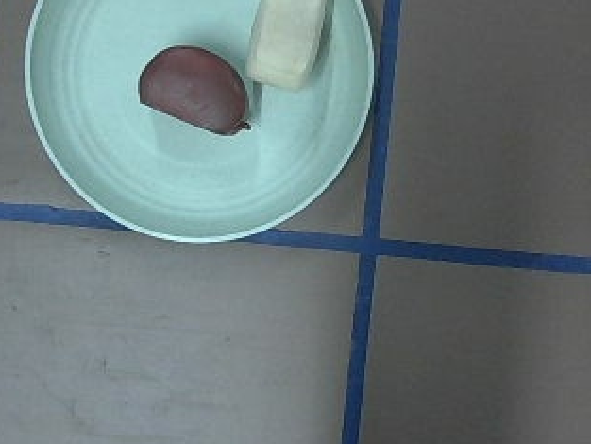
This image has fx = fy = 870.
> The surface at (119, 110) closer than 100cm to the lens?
Yes
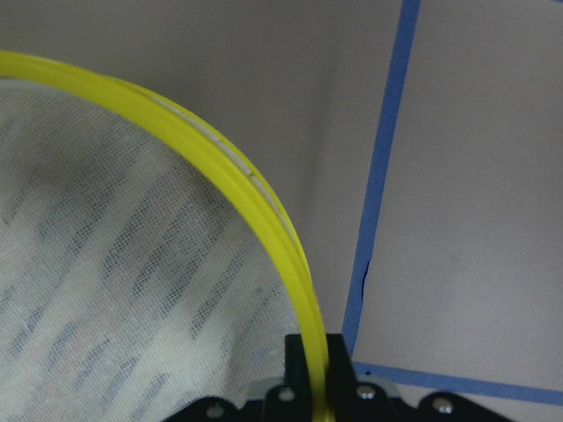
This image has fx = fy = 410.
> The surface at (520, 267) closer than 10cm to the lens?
No
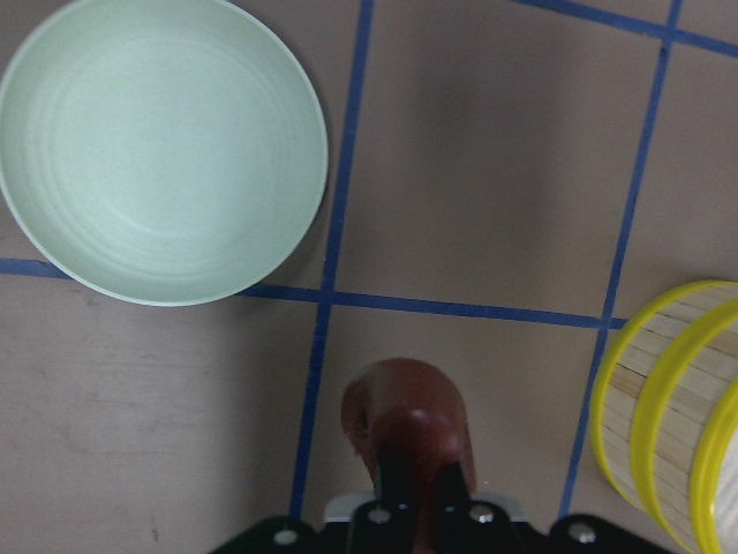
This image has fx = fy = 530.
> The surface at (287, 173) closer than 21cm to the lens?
No
